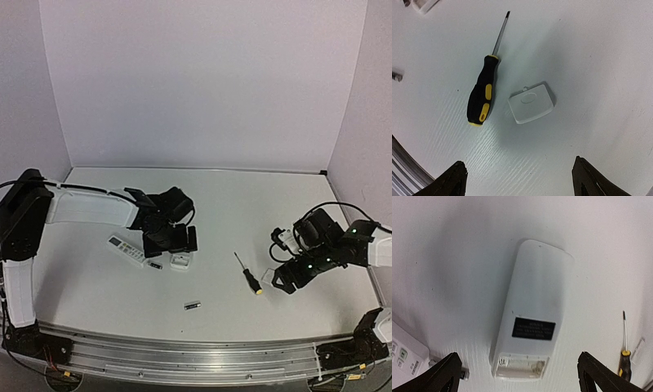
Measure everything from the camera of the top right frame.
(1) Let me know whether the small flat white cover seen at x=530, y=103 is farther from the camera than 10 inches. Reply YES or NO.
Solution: NO
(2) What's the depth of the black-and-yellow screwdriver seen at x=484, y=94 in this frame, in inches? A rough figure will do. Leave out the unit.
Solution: 6
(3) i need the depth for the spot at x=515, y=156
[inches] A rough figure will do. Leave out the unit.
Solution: 7
